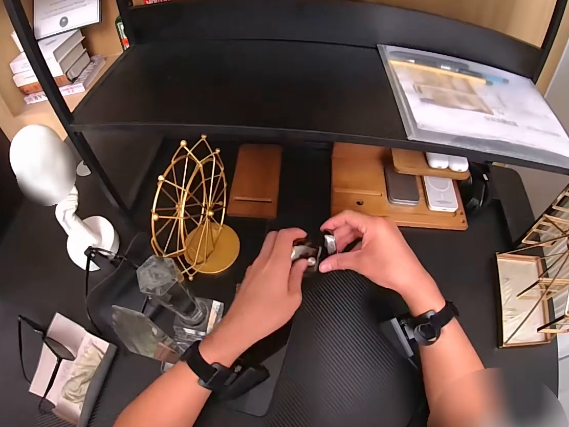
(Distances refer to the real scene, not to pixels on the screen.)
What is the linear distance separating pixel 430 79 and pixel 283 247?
316 mm

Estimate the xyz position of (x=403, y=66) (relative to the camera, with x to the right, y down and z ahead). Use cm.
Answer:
(17.8, -21.2, 40.1)

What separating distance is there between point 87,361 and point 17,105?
0.847m

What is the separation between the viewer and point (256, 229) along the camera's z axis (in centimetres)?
54.3

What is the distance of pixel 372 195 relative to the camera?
572mm

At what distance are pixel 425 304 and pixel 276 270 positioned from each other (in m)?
0.189

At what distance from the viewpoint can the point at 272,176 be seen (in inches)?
23.54

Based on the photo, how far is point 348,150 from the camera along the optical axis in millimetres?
625

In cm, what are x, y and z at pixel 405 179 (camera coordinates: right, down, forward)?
(23.4, -6.2, 57.1)

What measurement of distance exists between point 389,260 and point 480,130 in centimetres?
19.5

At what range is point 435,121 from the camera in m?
0.323

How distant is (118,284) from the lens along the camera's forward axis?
43.7 centimetres

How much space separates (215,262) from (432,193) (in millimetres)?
422

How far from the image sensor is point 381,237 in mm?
369

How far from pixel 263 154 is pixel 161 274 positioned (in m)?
0.395

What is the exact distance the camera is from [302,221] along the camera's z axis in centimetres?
54.7

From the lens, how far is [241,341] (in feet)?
1.065

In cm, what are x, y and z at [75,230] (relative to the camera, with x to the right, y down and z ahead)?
(-34.8, 3.3, 44.0)
